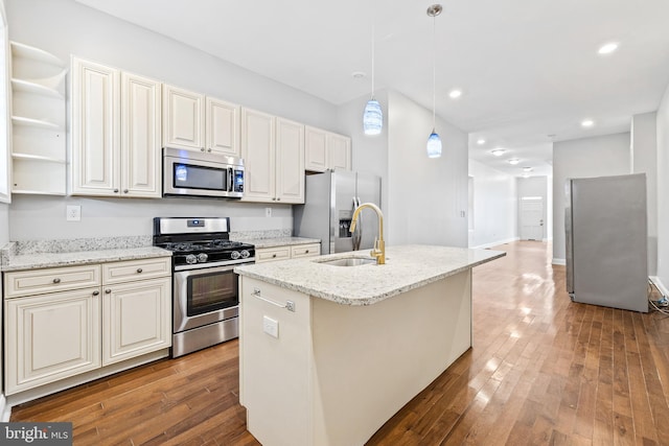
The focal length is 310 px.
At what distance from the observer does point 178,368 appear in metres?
2.40

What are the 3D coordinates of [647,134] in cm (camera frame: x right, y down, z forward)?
(518, -147, 516)

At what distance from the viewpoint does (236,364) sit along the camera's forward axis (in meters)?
2.47

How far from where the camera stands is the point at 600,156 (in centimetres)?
668

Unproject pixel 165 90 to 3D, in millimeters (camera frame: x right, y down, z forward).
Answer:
(-1483, -1167, 2738)

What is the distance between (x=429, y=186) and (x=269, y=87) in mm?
2862

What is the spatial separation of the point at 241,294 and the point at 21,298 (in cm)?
139

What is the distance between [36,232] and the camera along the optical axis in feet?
7.73

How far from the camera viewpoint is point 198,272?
2639 mm

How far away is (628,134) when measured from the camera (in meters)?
6.34

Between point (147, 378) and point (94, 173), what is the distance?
1596 millimetres

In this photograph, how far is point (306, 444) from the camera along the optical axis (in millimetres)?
1354

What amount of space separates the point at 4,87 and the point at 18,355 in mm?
1699

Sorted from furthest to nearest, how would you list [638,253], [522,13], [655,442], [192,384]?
[638,253] → [522,13] → [192,384] → [655,442]

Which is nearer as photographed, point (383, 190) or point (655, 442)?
point (655, 442)

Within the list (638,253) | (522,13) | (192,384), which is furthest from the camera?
(638,253)

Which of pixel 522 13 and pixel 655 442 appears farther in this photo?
pixel 522 13

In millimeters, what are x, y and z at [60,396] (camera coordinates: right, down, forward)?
(-1789, 1131, 2031)

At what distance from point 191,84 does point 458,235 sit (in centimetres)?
501

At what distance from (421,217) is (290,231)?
2113 millimetres

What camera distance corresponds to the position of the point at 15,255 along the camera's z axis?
7.27 feet

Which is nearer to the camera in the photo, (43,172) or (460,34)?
(43,172)

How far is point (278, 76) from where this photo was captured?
3.80 meters
